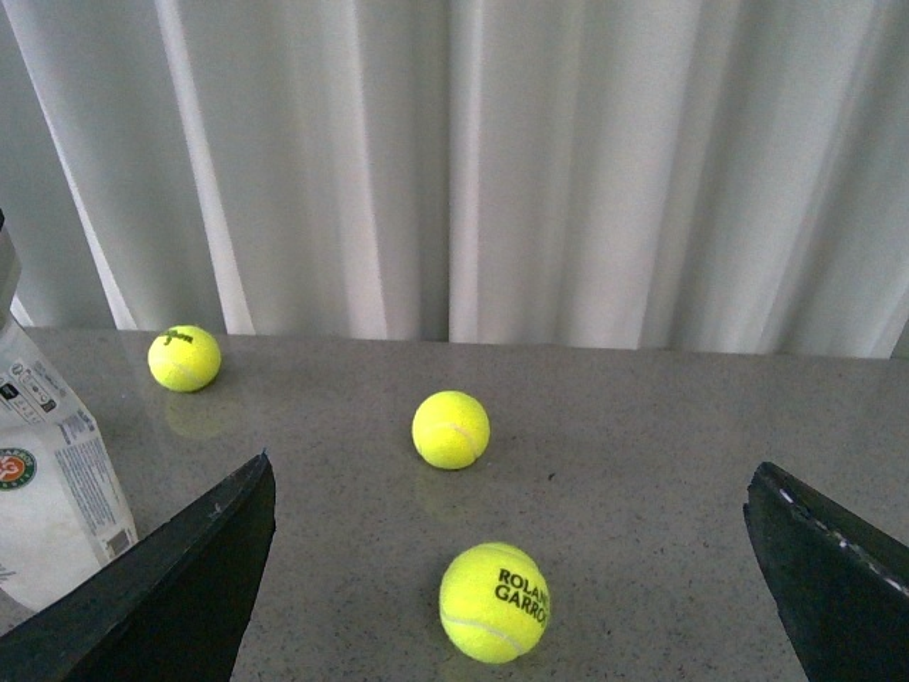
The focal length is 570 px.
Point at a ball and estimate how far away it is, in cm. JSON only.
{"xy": [493, 596], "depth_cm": 32.7}
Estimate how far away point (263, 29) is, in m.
0.54
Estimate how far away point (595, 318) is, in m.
0.68
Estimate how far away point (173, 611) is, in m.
0.07
